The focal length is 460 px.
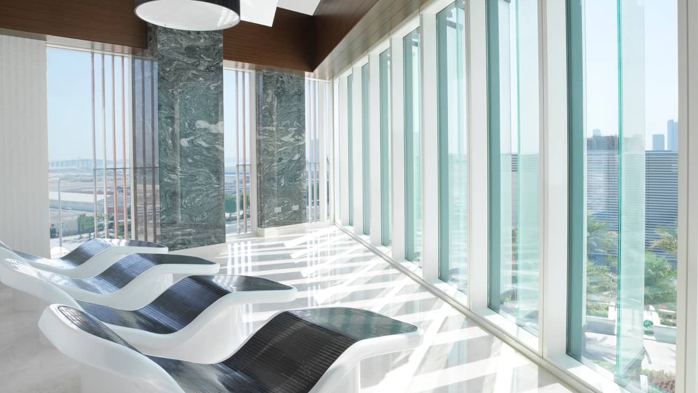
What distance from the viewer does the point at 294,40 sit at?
8.41 metres

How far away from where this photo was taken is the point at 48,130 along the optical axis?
20.4 feet

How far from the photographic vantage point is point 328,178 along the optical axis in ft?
32.5

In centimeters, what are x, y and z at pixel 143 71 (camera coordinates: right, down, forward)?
(-298, -181, 685)

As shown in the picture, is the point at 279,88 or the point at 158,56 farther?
the point at 279,88

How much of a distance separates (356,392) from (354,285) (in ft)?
10.2

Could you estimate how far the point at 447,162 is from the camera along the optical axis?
4.98m

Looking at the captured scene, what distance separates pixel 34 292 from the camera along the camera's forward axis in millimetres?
2487

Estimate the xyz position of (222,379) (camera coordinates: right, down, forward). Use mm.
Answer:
(-583, 850, 2187)

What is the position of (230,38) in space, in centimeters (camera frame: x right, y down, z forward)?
(-194, -260, 766)

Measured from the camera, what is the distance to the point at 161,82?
6718 mm

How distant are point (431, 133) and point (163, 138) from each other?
3.98 metres

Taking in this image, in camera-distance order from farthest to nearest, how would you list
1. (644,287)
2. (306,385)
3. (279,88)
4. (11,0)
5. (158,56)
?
1. (279,88)
2. (158,56)
3. (11,0)
4. (644,287)
5. (306,385)

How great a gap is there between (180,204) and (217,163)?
84 cm

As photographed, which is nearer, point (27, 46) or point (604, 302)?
point (604, 302)

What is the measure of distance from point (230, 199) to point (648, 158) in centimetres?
730

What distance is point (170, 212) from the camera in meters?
6.90

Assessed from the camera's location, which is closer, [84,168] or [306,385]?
[306,385]

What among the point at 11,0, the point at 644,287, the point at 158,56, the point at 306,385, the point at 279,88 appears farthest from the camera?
the point at 279,88

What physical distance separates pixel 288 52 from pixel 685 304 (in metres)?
7.50

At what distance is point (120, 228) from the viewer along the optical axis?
7.15 metres

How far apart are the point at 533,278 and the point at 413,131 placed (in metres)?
2.82

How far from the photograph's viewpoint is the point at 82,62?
6746 millimetres
